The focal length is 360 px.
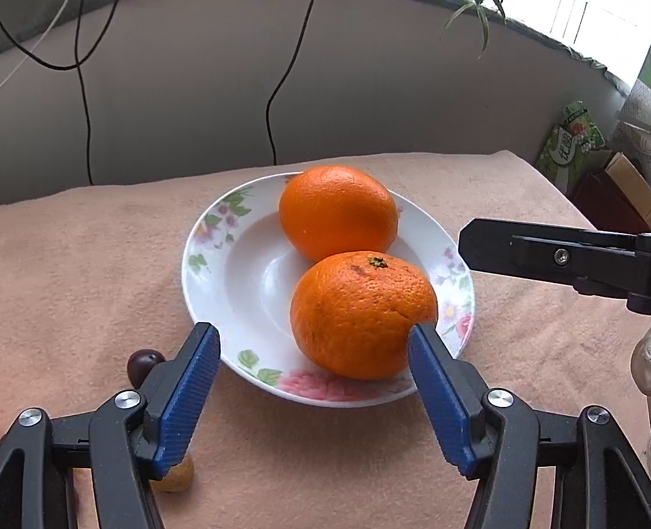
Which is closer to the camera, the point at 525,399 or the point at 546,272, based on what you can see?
the point at 546,272

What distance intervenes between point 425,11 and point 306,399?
49.8 centimetres

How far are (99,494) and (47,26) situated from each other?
0.419 metres

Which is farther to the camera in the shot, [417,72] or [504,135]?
[504,135]

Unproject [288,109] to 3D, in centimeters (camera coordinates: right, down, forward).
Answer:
(-4.8, -19.9, 42.8)

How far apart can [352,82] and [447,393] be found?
44.9 centimetres

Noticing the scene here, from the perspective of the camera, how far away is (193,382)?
0.093 metres

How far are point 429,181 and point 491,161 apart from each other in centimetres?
14.0

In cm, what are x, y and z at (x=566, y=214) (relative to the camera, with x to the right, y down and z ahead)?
(30.2, -5.6, 37.0)

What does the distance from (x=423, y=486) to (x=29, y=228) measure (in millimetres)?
328

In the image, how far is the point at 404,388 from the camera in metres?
0.165

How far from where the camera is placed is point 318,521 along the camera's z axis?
0.449ft

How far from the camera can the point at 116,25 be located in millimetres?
264

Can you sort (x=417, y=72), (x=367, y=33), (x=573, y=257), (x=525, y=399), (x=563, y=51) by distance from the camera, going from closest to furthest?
1. (x=573, y=257)
2. (x=525, y=399)
3. (x=367, y=33)
4. (x=417, y=72)
5. (x=563, y=51)

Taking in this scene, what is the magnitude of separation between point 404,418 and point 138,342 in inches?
6.12

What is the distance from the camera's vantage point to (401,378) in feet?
0.562

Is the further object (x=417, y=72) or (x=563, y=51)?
(x=563, y=51)

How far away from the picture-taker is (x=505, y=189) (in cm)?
37.7

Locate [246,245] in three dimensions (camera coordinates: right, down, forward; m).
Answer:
(-0.052, -0.012, 0.232)

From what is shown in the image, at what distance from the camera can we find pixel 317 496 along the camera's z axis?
0.478 ft

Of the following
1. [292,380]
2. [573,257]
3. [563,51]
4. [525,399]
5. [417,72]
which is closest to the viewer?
[573,257]

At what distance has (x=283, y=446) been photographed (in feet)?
0.534

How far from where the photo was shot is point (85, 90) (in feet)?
0.975
